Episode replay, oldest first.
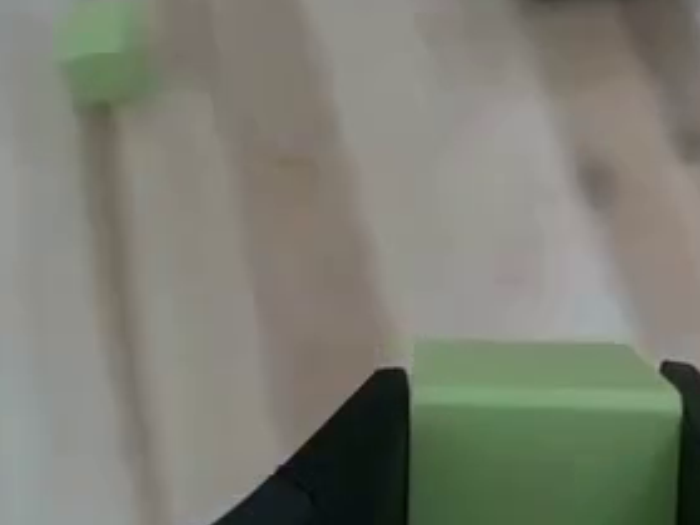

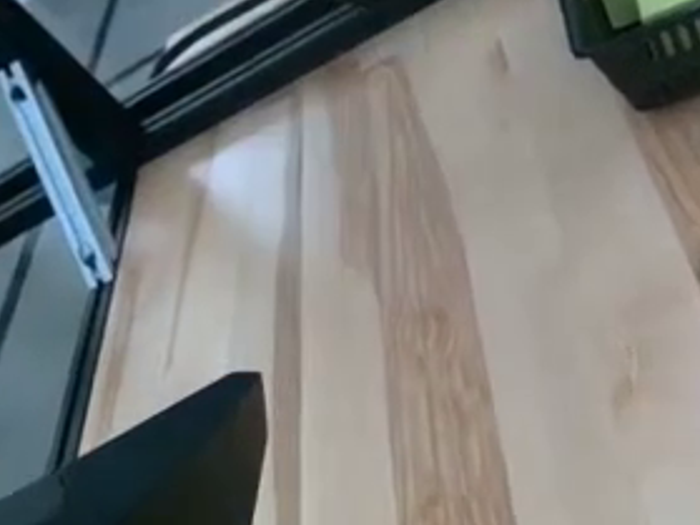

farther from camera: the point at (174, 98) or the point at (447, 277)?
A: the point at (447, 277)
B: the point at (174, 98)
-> B
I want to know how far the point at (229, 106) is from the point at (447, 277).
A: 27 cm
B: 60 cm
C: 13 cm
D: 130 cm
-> A
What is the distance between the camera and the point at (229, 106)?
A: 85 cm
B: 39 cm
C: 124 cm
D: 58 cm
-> D
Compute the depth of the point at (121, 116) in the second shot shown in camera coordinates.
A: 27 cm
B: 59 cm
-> B
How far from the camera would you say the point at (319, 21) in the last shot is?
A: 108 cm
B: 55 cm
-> B
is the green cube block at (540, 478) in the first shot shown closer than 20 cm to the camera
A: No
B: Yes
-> B
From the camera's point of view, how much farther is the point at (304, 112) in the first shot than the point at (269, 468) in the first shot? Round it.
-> 6 cm.
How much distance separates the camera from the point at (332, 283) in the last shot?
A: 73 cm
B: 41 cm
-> B
